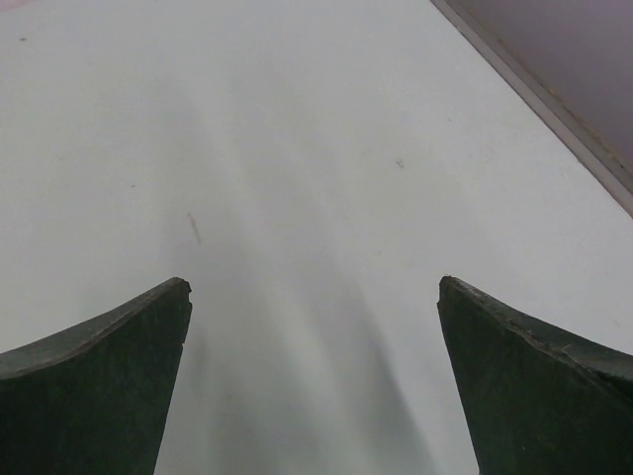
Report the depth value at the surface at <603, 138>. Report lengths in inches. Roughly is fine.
12 inches.
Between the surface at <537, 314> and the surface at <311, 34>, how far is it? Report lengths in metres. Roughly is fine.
0.28 metres.
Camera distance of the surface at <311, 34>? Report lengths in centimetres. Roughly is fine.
36 centimetres.
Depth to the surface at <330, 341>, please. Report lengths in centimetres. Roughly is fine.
23 centimetres.
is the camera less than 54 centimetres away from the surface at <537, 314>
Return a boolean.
True
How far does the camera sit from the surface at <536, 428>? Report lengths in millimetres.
86 millimetres.
